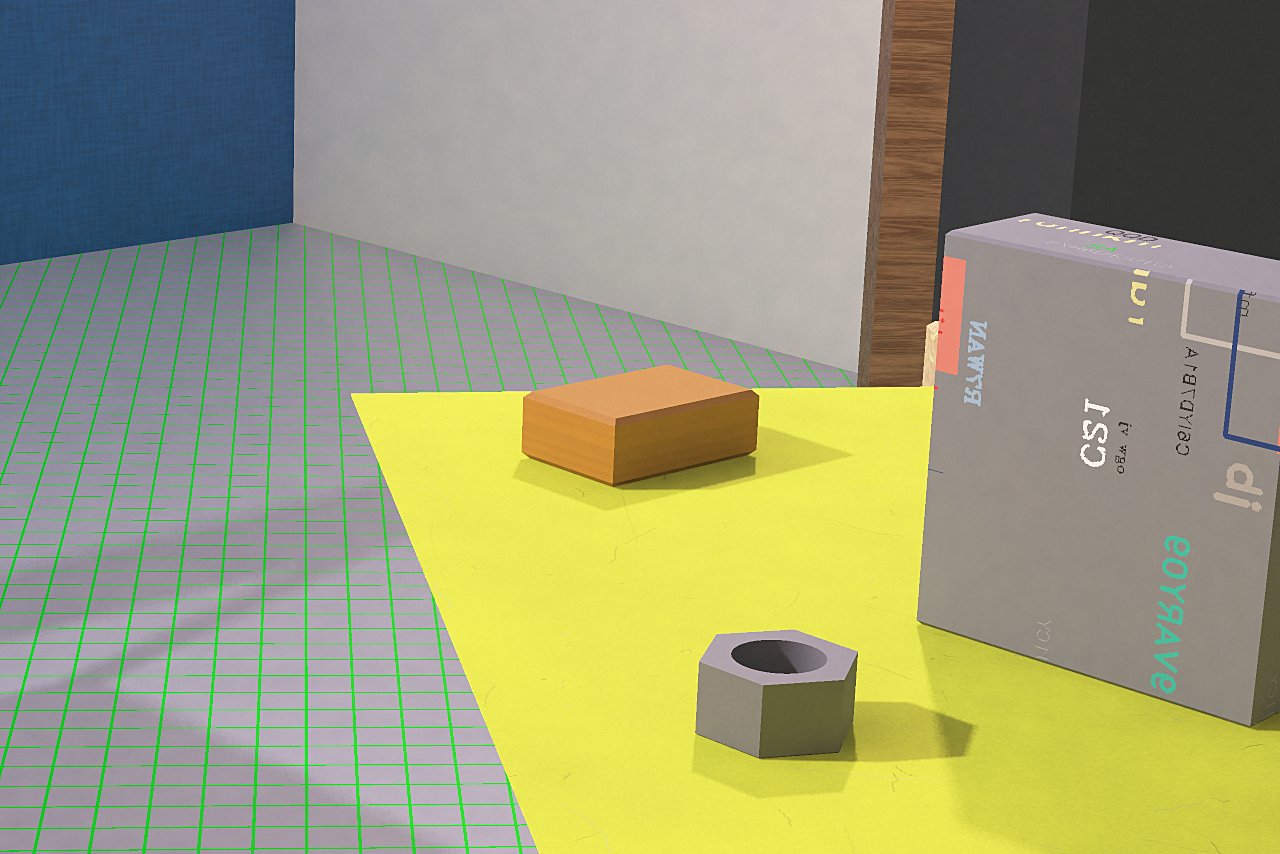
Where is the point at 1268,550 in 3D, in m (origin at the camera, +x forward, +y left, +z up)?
(0.490, -0.111, -0.022)

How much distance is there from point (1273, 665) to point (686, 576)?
4.94 inches

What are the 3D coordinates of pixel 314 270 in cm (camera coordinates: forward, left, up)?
(440.9, 51.8, 24.9)

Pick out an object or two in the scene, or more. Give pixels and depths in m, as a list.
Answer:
- block (639, 424): 0.625 m

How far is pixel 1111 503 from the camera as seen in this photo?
510mm

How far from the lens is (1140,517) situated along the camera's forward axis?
0.506m

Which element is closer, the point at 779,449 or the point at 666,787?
the point at 666,787

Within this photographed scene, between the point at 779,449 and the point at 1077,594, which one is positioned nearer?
the point at 1077,594

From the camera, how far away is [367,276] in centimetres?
438.5

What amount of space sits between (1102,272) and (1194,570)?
5.6 centimetres

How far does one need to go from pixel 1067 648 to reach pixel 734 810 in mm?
97

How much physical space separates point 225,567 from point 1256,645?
2.563 metres

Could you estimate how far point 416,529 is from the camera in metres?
0.590

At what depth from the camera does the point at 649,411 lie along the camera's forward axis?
2.062ft

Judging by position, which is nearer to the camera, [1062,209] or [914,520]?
[914,520]

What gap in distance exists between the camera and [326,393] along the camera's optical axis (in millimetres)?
3698

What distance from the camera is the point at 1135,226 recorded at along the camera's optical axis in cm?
179.6

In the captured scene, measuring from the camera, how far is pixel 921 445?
67.0cm
